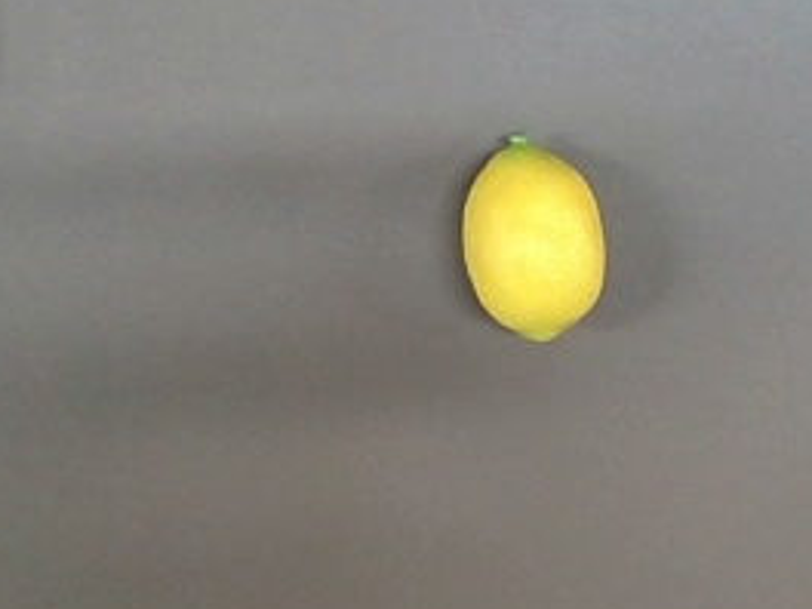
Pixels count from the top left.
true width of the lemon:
63 millimeters
